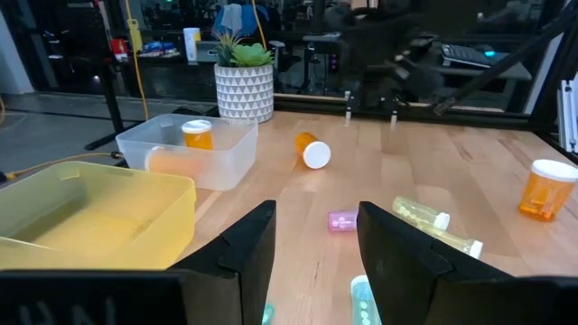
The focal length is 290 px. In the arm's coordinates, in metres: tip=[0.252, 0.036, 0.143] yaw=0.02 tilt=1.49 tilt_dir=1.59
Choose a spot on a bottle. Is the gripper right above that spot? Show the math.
Bottle: at (416, 213)
Spot straight below the gripper: below the image
Offset right in the image ≈ 0.146 m
Offset up in the image ≈ 0.210 m
Image right, in the arm's axes = (cos(yaw), sin(yaw)) = (cos(0.02), sin(0.02)) = (1.000, 0.020)
Image up, in the arm's axes = (-sin(yaw), cos(yaw)) = (-0.020, 1.000)
Move = offset right × image right + offset up × image up = 0.146 × (1.000, 0.020) + 0.210 × (-0.020, 1.000) = (0.142, 0.213) m
Target = tip + move = (0.252, 0.036) + (0.142, 0.213) = (0.394, 0.249) m
Length of the move = √(0.142² + 0.213²) = 0.256 m
Lined up (within 0.02 m)? 0.256 ≥ 0.02, so no
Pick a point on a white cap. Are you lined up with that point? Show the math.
White cap: at (318, 152)
Spot straight below the gripper: below the image
Offset right in the image ≈ 0.033 m
Offset up in the image ≈ 0.343 m
Image right, in the arm's axes = (cos(yaw), sin(yaw)) = (cos(0.02), sin(0.02)) = (1.000, 0.020)
Image up, in the arm's axes = (-sin(yaw), cos(yaw)) = (-0.020, 1.000)
Move = offset right × image right + offset up × image up = 0.033 × (1.000, 0.020) + 0.343 × (-0.020, 1.000) = (0.026, 0.344) m
Target = tip + move = (0.252, 0.036) + (0.026, 0.344) = (0.278, 0.380) m
Length of the move = √(0.026² + 0.344²) = 0.345 m
Lined up (within 0.02 m)? 0.345 ≥ 0.02, so no
